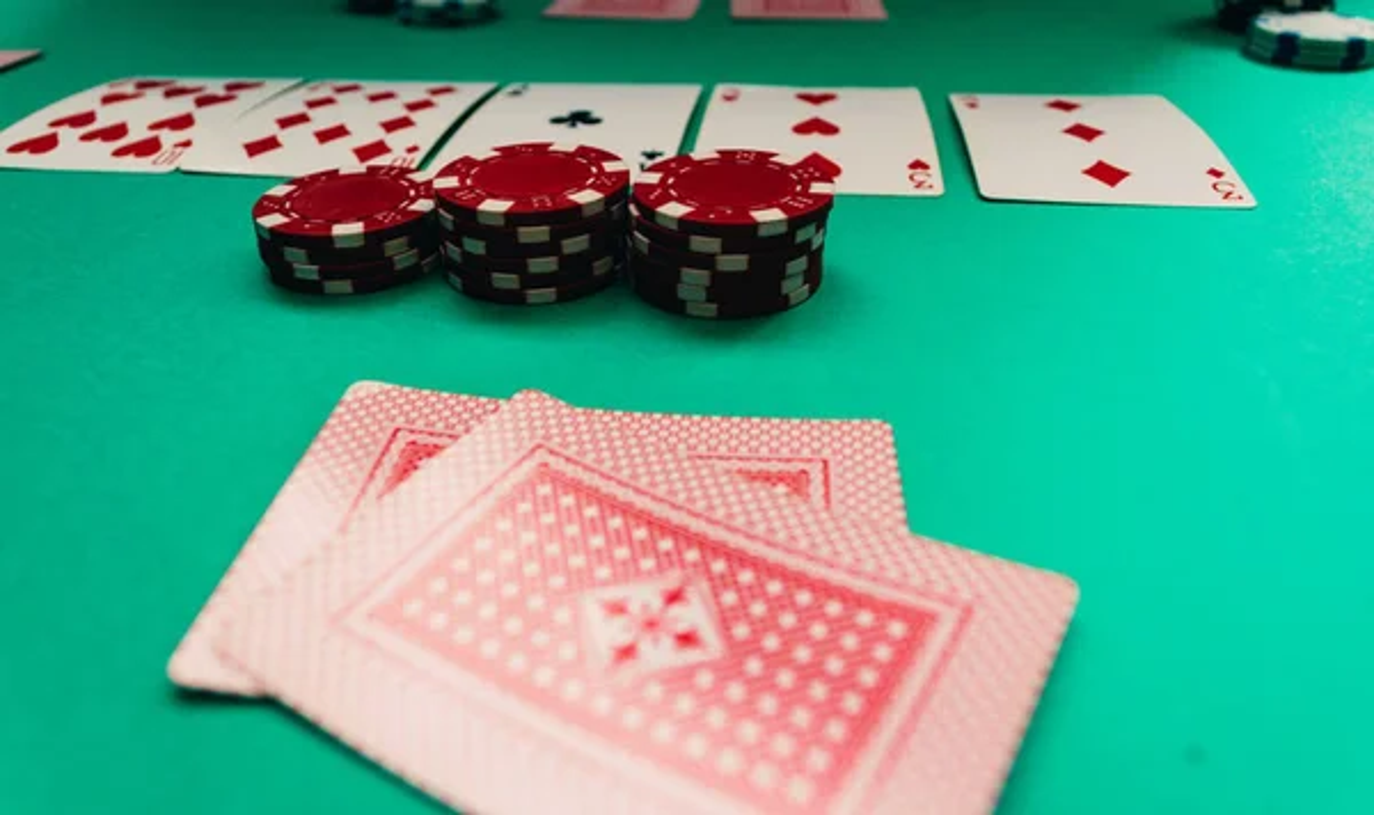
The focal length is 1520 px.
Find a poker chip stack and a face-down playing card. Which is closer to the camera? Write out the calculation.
Poker chip stack: at (729, 234), depth ≈ 26.8 cm
Face-down playing card: at (436, 424), depth ≈ 24.0 cm
Depths: 24.0 < 26.8
Closer to the camera: face-down playing card
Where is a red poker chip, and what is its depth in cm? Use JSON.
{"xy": [733, 193], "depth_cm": 27.9}
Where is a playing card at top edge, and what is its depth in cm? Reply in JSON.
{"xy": [1095, 152], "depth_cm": 35.2}
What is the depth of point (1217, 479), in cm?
23.6
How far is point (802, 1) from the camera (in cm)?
50.0
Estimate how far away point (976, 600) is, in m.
0.205
